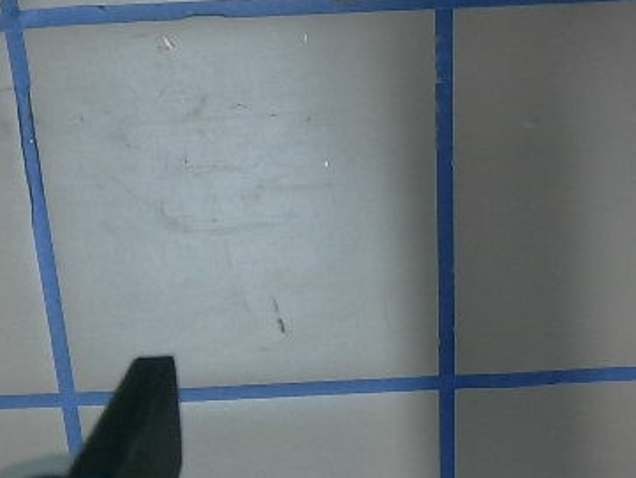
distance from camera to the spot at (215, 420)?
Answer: around 53.9 centimetres
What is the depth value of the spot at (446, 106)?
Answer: around 46.2 centimetres
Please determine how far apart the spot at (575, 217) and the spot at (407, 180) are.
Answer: around 10.3 centimetres
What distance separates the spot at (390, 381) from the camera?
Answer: around 52.6 centimetres
